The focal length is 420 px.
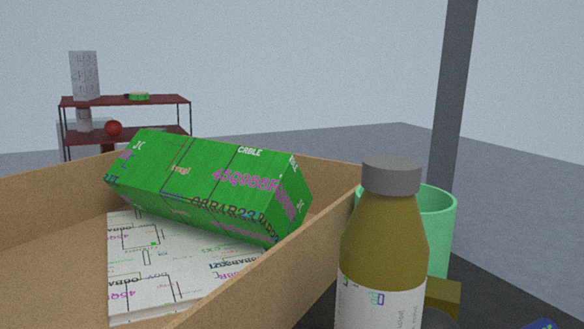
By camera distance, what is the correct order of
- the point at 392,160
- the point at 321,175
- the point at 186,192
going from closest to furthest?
the point at 392,160 → the point at 186,192 → the point at 321,175

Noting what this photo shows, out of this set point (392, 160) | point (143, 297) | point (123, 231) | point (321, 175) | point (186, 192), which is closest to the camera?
point (392, 160)

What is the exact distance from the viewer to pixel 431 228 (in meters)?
0.334

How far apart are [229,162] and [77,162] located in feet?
0.605

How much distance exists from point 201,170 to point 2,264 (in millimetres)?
198

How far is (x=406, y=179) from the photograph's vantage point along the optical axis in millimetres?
204

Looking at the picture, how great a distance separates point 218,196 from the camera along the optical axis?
15.31 inches

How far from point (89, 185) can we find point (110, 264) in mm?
146

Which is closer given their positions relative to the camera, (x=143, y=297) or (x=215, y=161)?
(x=143, y=297)

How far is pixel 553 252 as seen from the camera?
242.5 cm

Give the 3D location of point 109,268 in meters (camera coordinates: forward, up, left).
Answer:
(0.369, -0.090, 0.159)

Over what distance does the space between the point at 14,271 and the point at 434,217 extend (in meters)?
0.366

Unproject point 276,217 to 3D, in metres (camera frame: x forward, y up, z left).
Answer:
(0.384, -0.047, 0.014)

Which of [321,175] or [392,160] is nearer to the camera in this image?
[392,160]

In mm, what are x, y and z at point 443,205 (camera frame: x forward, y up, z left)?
(382, -37, -137)

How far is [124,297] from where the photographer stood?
32.8 centimetres

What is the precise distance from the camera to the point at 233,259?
1.283 ft

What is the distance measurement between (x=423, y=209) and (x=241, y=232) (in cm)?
17.5

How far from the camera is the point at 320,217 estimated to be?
13.14 inches

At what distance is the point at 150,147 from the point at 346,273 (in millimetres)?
310

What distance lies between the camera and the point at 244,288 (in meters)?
0.250

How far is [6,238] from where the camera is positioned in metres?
0.415

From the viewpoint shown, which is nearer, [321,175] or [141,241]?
[141,241]
